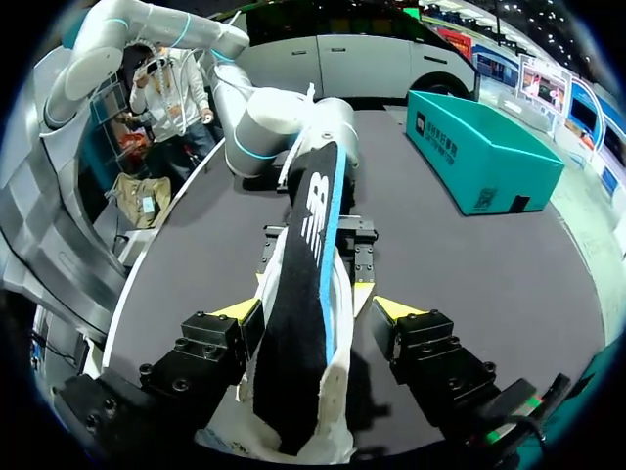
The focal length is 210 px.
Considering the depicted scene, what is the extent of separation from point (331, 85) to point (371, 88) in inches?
18.64

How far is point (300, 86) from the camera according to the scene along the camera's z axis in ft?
6.601

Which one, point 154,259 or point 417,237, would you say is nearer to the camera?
point 417,237

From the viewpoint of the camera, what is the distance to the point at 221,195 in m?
0.420

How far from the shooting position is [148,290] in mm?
262

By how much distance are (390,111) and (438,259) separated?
0.723 meters

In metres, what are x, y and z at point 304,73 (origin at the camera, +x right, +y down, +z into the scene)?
(-0.145, -1.712, 1.888)

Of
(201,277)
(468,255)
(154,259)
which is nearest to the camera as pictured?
(468,255)

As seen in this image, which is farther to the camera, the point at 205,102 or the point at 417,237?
the point at 205,102

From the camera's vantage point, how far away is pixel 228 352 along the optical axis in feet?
0.213

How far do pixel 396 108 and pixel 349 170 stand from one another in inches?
28.91

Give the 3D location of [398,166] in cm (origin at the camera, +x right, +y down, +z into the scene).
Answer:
(17.8, -12.9, 42.0)

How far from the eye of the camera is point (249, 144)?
318 mm

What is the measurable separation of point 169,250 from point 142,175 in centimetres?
211.3

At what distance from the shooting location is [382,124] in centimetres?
61.4

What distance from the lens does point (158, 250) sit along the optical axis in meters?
0.327

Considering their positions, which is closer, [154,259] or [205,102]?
[154,259]

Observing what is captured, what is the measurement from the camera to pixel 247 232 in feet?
1.084

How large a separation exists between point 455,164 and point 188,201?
0.580 m

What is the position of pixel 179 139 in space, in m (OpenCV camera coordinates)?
(-0.953, -0.594, 1.111)

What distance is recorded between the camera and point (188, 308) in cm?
23.8

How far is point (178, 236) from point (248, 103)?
0.283 meters

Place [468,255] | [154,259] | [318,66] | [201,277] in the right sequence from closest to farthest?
[468,255], [201,277], [154,259], [318,66]
